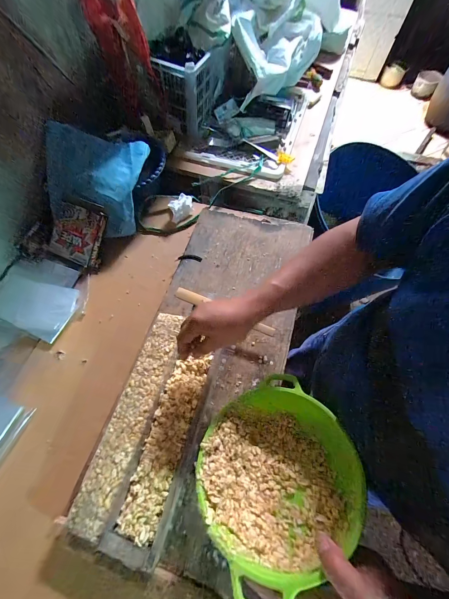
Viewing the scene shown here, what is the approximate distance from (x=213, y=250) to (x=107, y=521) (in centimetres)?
55.1

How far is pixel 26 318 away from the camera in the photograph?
0.575 meters

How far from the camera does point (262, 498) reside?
1.180 ft

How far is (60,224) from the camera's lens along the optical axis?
0.638m

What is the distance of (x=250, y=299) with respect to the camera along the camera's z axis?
1.174 feet

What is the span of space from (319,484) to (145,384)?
319 mm

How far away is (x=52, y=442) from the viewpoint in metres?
0.477

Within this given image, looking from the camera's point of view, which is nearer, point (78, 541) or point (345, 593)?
point (345, 593)

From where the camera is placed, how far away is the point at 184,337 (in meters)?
0.376

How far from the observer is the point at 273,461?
1.278ft

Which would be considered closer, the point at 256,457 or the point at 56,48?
the point at 256,457

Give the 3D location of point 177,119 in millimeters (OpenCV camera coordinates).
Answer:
(-141, -538, 736)

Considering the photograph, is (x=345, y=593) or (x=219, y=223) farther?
(x=219, y=223)

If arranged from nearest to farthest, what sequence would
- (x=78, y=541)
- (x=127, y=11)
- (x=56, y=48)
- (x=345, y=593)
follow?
(x=345, y=593)
(x=78, y=541)
(x=127, y=11)
(x=56, y=48)

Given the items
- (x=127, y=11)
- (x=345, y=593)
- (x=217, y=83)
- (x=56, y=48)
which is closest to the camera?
(x=345, y=593)

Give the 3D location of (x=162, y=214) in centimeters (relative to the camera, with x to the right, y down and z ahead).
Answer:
(-17.9, -24.4, 70.6)

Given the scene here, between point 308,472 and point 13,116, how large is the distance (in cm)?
90.2

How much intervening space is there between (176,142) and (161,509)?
89.4 centimetres

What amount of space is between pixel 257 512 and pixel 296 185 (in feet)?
2.485

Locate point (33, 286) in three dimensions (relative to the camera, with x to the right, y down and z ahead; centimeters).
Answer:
(-46.9, -3.1, 60.4)

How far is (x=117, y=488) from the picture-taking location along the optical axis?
1.289 ft

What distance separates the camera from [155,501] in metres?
0.381

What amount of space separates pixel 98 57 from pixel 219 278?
626 mm
